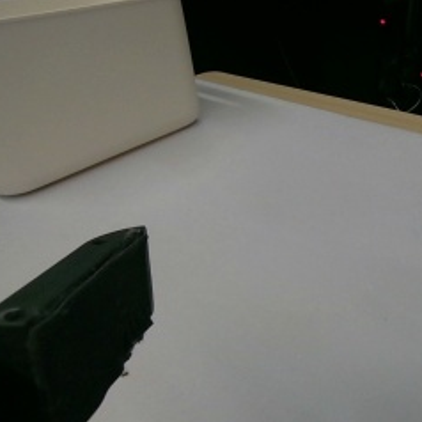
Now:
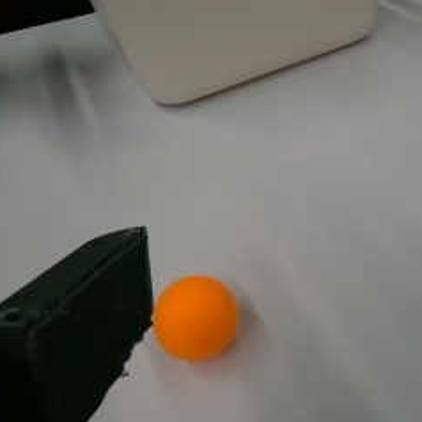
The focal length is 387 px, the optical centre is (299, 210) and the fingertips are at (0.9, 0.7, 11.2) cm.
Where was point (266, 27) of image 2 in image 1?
[97, 119]
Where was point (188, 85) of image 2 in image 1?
[29, 174]
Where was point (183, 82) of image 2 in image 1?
[23, 171]
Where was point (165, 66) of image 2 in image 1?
[1, 159]
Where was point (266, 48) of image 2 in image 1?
[101, 137]
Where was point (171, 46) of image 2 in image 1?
[4, 142]
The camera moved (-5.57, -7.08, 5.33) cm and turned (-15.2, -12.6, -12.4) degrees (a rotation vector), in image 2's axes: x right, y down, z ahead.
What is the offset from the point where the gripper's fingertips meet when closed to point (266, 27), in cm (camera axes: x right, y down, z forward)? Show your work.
Match in image 1: (97, 119)
Lens distortion: small
Without the rotation = (97, 119) rotated by (15.2, 12.6, 12.4) degrees = (214, -21)
Shift in x = 214 − 266 = -52 px
Pixels from centre = 214 − 299 = -85 px
Depth = (focal length × move right − pixels from centre × move ahead) ÷ shift = (387 × (-5.57) − (-85) × 5.33) ÷ (-52) = (-2155.59 − (-453.05)) ÷ (-52) = -1702.54 ÷ (-52) = 32.7 cm
Right of the camera = (x − centre x) × depth ÷ focal length = (266 − 299) × 32.7 ÷ 387 = -2.8 cm
Down from the camera = (y − centre y) × depth ÷ focal length = (27 − 210) × 32.7 ÷ 387 = -15.5 cm
From the fingertips = (right, down, depth) − fingertips = (-2.8, -15.5, 32.7) − (0.9, 0.7, 11.2) = (-3.7, -16.2, 21.5) cm
Would closing now pinch that exact spot? no
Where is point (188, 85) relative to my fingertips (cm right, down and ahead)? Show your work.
Match in image 1: (29, 174)
Lens distortion: small
Without the rotation = (29, 174) rotated by (15.2, 12.6, 12.4) degrees = (149, 29)
Shift in y = 29 − 85 = -56 px
Pixels from centre = 29 − 210 = -181 px
Depth = (focal length × move down − pixels from centre × move ahead) ÷ shift = (387 × (-7.08) − (-181) × 5.33) ÷ (-56) = (-2739.96 − (-964.73)) ÷ (-56) = -1775.23 ÷ (-56) = 31.7 cm
Right of the camera = (x − centre x) × depth ÷ focal length = (188 − 299) × 31.7 ÷ 387 = -9.1 cm
Down from the camera = (y − centre y) × depth ÷ focal length = (85 − 210) × 31.7 ÷ 387 = -10.2 cm
From the fingertips = (right, down, depth) − fingertips = (-9.1, -10.2, 31.7) − (0.9, 0.7, 11.2) = (-10.0, -10.9, 20.5) cm
Would closing now pinch that exact spot? no
